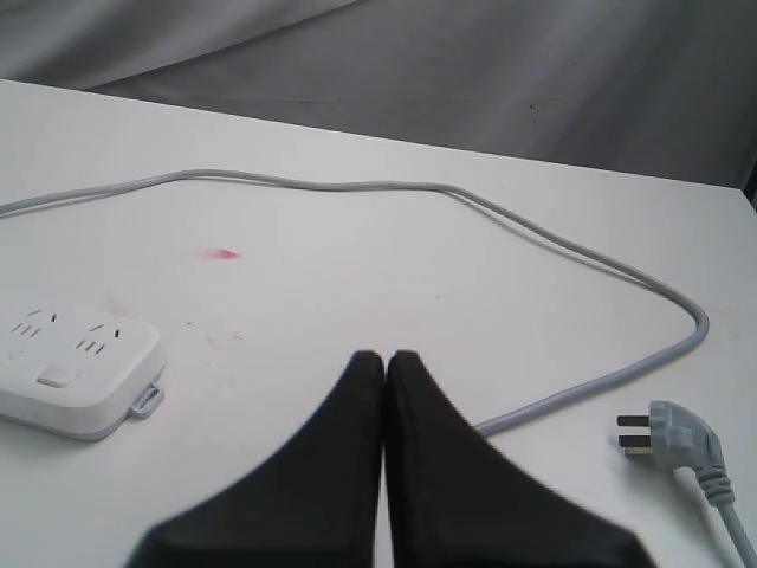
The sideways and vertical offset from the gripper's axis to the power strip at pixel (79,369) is 16 centimeters to the left and 9 centimeters down.
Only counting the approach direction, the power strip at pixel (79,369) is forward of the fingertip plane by 18 centimeters.
